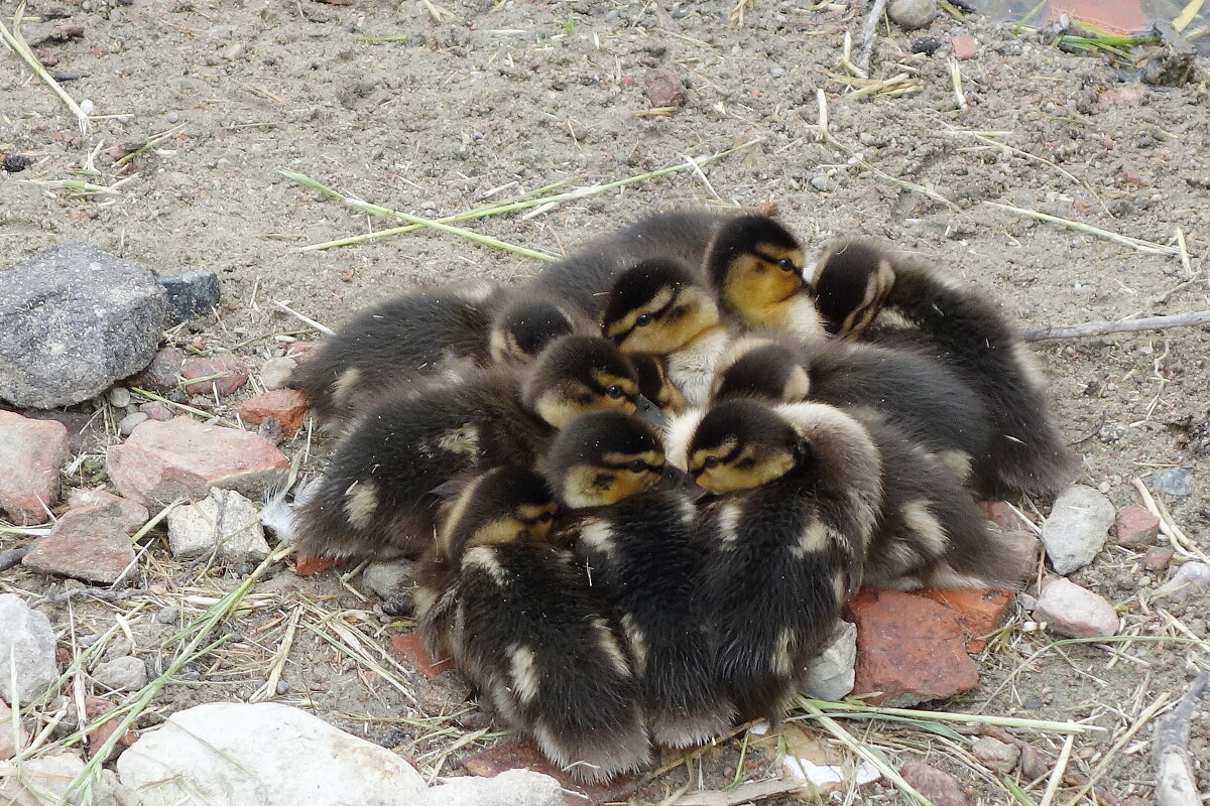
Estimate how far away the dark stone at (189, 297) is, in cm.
374.6
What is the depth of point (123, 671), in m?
2.580
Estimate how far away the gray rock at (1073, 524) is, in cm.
308.8
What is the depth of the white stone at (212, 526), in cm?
300.0
